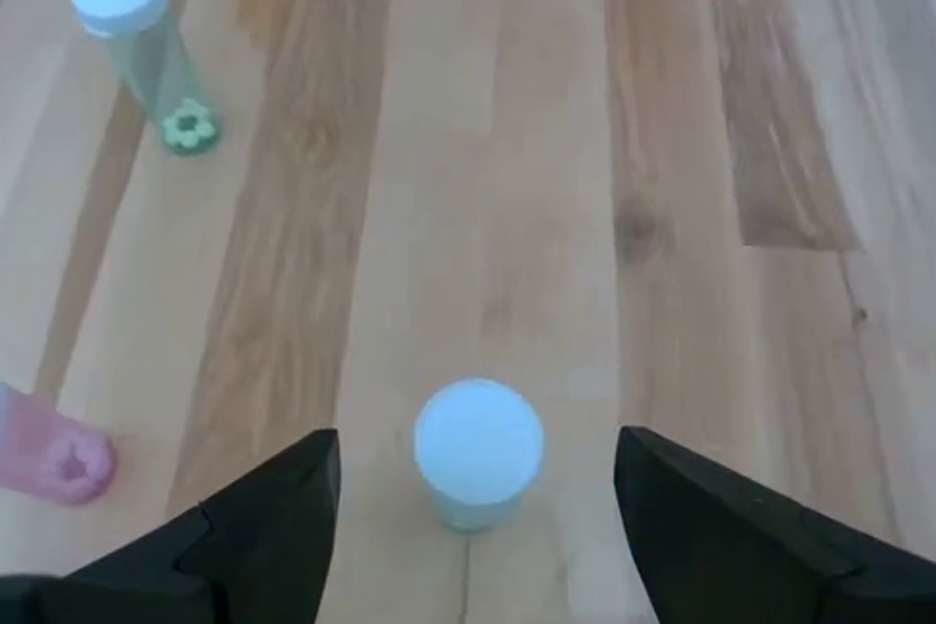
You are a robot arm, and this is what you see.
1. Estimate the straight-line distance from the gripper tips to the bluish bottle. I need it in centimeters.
1.6 cm
